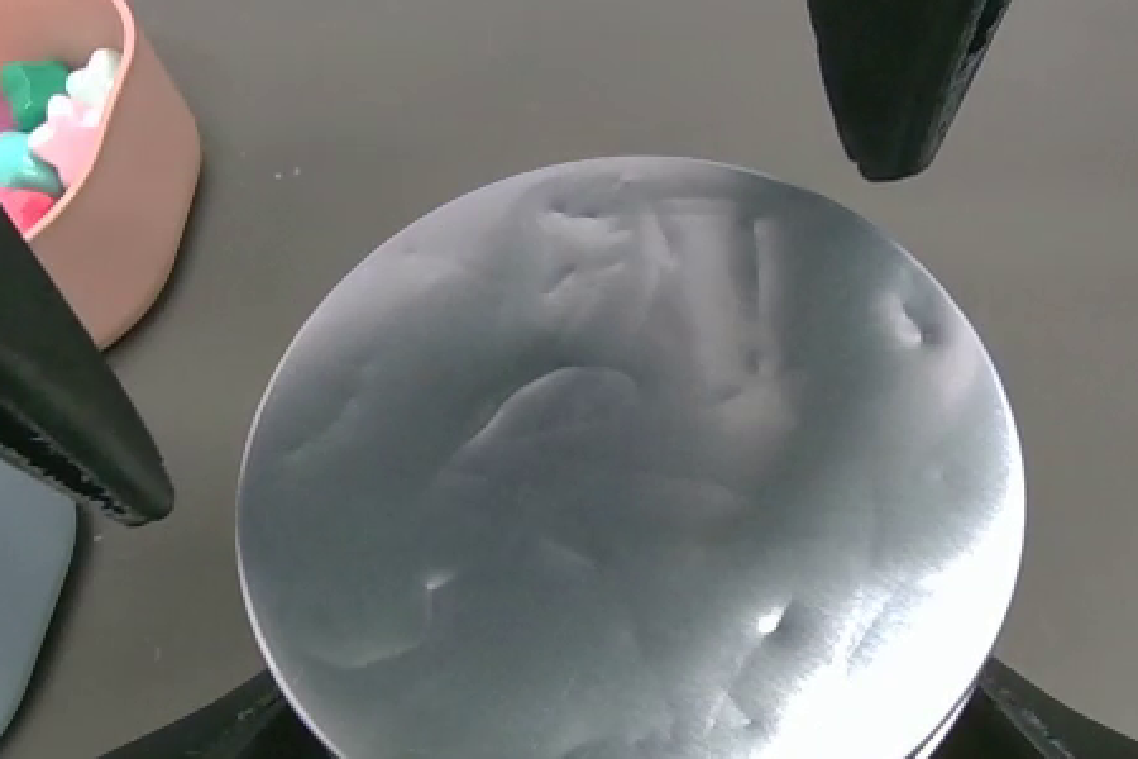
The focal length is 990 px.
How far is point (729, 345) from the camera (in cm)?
10.8
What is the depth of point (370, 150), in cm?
26.8
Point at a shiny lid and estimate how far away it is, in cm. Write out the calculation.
Location: (633, 489)
Endpoints: (287, 692), (979, 346)
Apparent size = √((979 - 287)² + (692 - 346)²) = 774 px
Real size ≈ 8.0 cm
Distance = focal length × real size / apparent size = 990 × 8.0 / 774 = 10.2 cm
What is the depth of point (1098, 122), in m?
0.246
